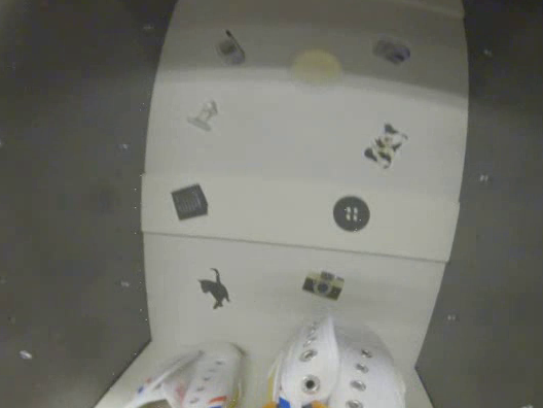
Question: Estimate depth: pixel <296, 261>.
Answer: 35.6cm

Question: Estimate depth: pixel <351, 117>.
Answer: 34.2cm

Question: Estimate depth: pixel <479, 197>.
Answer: 27.9cm

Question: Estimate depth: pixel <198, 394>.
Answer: 22.7cm

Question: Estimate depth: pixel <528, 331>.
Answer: 16.0cm

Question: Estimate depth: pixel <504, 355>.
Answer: 17.7cm

